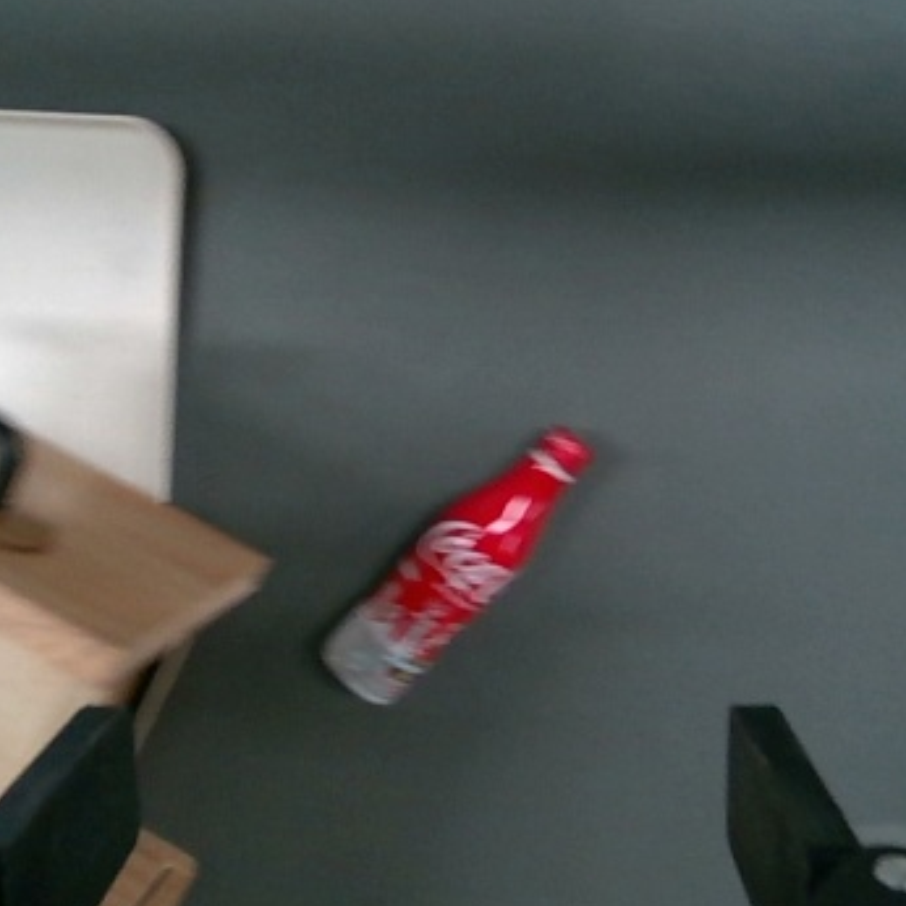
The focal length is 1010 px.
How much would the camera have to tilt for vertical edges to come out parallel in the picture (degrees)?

80

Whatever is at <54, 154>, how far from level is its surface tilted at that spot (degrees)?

1

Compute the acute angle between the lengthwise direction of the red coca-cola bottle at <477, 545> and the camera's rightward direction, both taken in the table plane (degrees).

48

